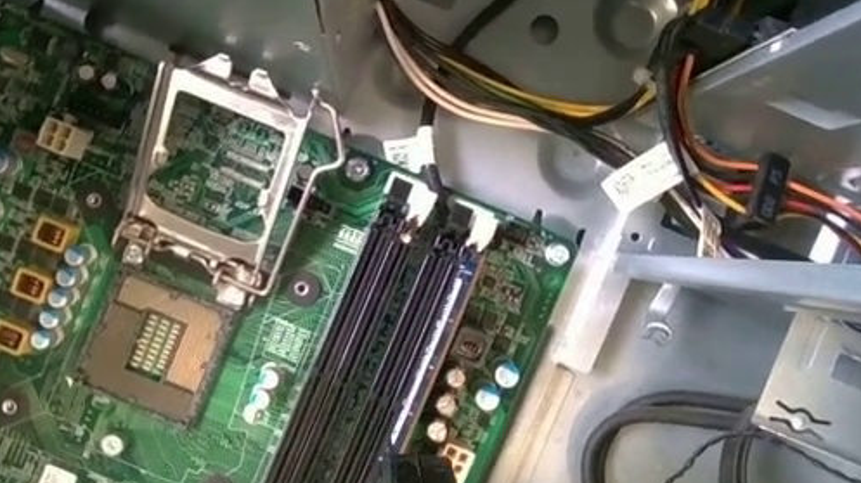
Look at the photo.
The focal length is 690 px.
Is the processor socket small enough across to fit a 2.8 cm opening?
No.

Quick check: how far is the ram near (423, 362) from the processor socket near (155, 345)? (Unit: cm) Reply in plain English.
I'd say 9.1 cm.

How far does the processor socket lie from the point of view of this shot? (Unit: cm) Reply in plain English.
Estimated at 22.7 cm.

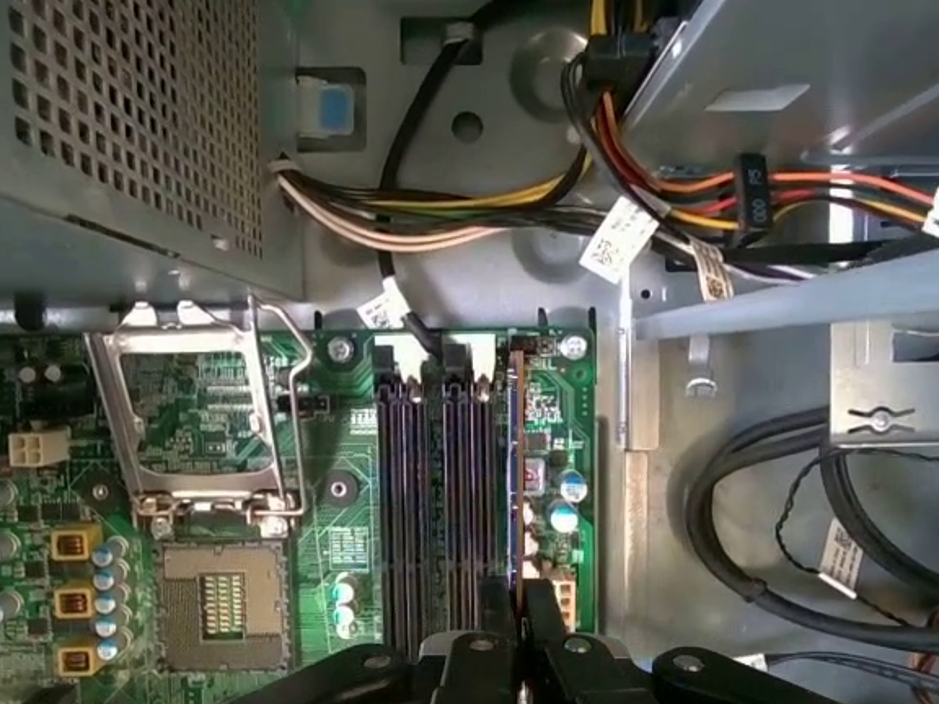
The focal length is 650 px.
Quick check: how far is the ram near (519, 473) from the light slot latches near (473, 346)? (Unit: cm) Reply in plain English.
I'd say 4.2 cm.

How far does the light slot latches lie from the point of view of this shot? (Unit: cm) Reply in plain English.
Estimated at 18.1 cm.

